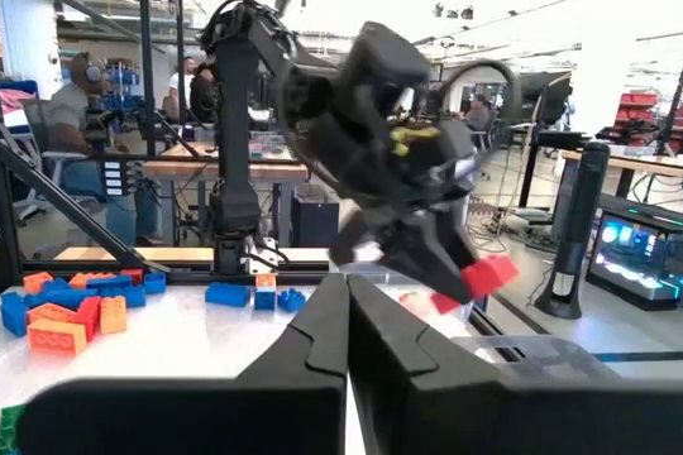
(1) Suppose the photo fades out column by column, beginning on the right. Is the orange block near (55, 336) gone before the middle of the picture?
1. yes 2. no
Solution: 2.
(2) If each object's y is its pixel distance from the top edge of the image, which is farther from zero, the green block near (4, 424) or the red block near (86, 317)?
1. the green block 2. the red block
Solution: 1.
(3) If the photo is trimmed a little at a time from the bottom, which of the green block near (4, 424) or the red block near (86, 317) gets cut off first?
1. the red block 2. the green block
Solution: 2.
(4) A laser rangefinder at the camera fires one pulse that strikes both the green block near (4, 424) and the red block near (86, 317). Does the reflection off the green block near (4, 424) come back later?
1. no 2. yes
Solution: 1.
